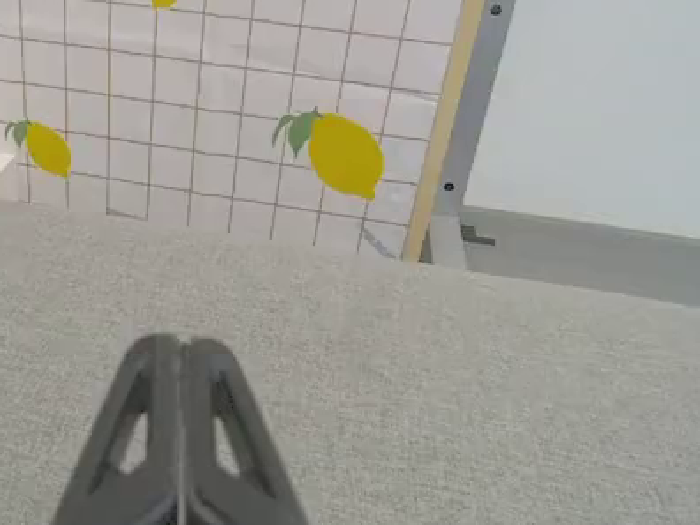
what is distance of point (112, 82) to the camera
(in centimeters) Somewhere near 91.1 centimeters.
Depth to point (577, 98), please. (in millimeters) I'd estimate 1089 millimeters.
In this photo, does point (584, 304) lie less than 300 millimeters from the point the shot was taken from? No
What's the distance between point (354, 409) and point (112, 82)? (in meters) The distance is about 0.667 meters.
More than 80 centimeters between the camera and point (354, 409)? No
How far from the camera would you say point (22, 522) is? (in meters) Roughly 0.263 meters from the viewpoint.
